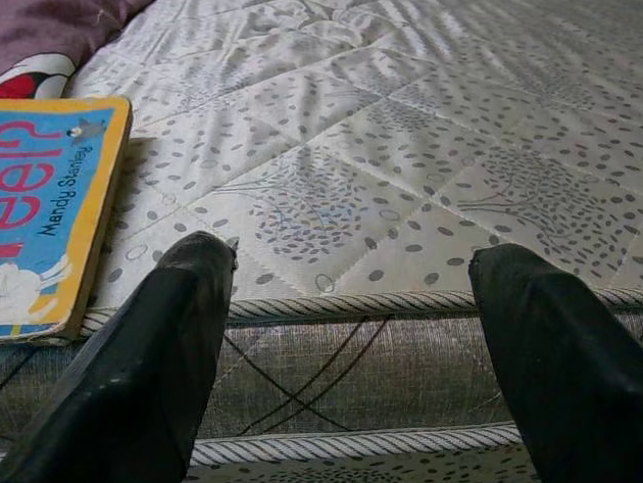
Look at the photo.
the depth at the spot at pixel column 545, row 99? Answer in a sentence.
The distance from the camera to the spot at pixel column 545, row 99 is 36.6 centimetres.
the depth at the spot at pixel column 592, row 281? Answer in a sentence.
The distance from the camera to the spot at pixel column 592, row 281 is 21.3 centimetres.
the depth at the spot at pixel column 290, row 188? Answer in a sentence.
The distance from the camera to the spot at pixel column 290, row 188 is 25.9 centimetres.
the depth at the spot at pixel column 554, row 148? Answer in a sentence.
The distance from the camera to the spot at pixel column 554, row 148 is 30.5 centimetres.
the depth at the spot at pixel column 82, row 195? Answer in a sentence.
The distance from the camera to the spot at pixel column 82, row 195 is 22.0 centimetres.
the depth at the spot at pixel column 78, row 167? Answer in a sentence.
The distance from the camera to the spot at pixel column 78, row 167 is 23.4 centimetres.
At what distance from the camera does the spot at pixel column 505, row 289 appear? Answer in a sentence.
From where the picture was taken, the spot at pixel column 505, row 289 is about 8.4 centimetres away.
